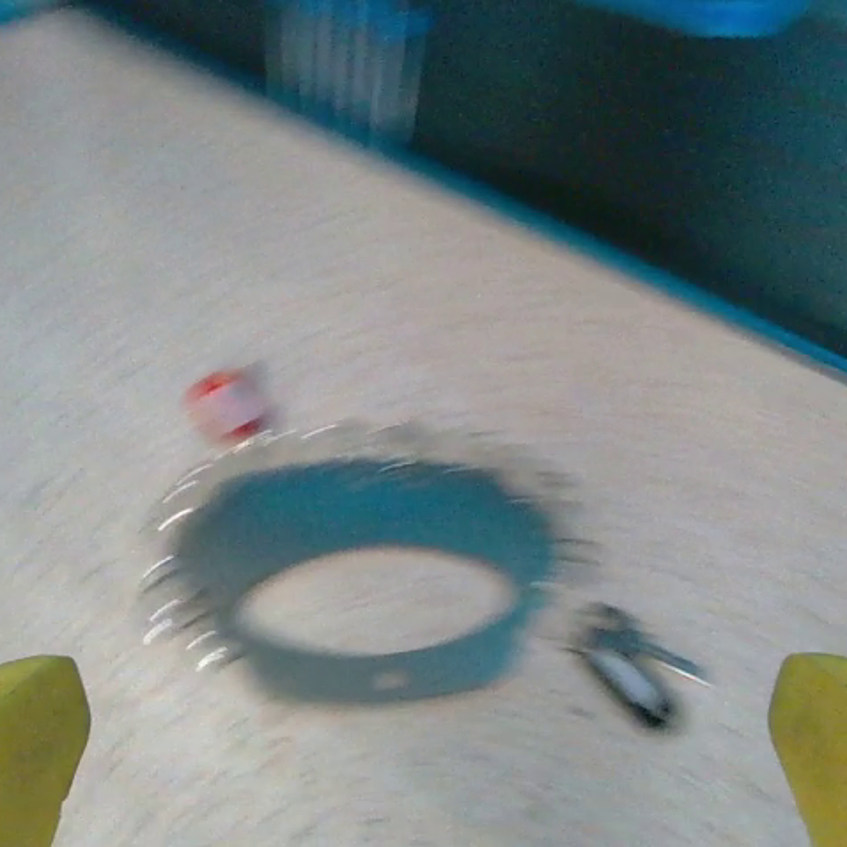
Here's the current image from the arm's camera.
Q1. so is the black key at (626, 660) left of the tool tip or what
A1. No

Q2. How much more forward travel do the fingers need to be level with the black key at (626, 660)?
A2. Still 14.9 centimeters.

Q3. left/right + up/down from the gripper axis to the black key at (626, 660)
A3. Move 8.6 centimeters right and 14.1 centimeters down.

